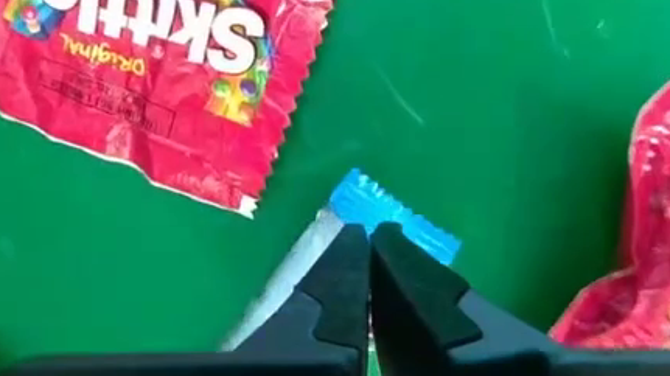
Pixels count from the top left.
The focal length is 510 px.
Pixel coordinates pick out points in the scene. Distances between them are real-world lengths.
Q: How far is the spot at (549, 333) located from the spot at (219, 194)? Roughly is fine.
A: 0.08 m
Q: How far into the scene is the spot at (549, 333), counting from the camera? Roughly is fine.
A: 0.12 m
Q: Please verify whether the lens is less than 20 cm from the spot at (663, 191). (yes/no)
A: yes
